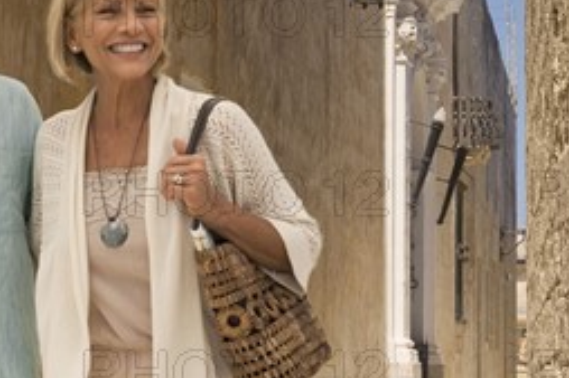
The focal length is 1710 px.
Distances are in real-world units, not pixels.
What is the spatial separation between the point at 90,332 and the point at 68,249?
15 centimetres

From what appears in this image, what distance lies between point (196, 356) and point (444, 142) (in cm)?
2259

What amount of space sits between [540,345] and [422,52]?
14.7m

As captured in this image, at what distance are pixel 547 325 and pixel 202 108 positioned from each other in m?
4.10

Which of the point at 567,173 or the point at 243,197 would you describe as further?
the point at 567,173

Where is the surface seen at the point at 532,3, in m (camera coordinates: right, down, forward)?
(1.14, -0.86, 7.93)

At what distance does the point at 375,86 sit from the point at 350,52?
5.63ft

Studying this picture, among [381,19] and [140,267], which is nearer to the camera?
[140,267]

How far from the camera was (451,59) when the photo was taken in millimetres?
27353

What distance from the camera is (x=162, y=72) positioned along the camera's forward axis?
3.11 m

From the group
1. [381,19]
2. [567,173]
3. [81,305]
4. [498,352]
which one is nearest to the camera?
[81,305]

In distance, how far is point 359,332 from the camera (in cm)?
1743

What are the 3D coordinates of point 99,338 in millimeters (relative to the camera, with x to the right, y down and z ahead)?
(-314, 255, 2900)

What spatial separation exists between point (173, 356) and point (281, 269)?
27 centimetres

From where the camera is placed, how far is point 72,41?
305cm

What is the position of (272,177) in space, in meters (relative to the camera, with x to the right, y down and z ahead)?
(-0.02, -0.02, 3.06)

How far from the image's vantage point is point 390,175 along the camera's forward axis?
20290mm

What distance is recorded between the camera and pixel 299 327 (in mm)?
2950

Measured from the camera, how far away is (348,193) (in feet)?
57.8

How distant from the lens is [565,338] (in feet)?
19.6

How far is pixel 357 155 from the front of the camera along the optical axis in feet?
59.8

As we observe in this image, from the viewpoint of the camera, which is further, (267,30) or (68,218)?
(267,30)

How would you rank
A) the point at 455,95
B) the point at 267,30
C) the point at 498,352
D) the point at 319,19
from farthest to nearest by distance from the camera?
1. the point at 498,352
2. the point at 455,95
3. the point at 319,19
4. the point at 267,30
